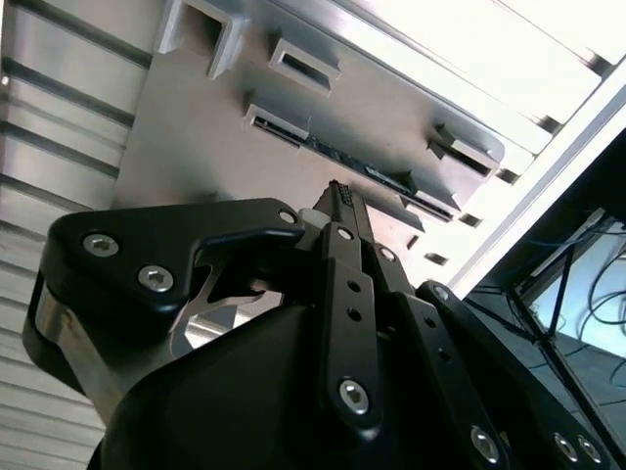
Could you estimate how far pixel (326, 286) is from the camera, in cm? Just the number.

9.2

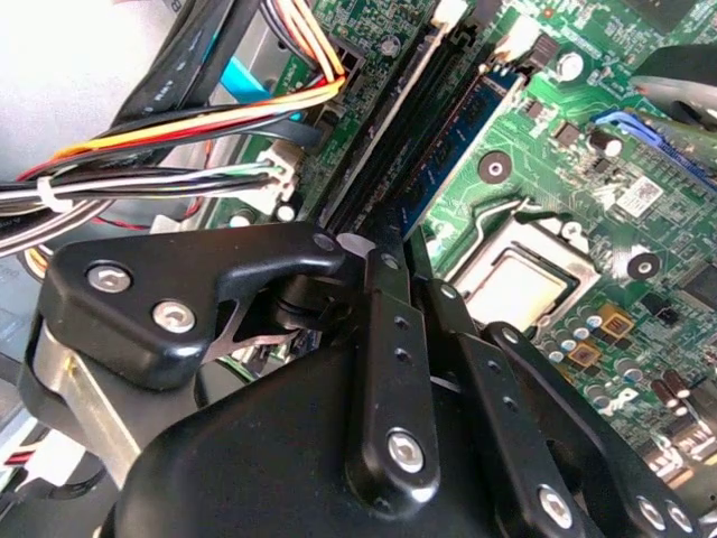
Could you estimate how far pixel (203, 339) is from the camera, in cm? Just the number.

7.3

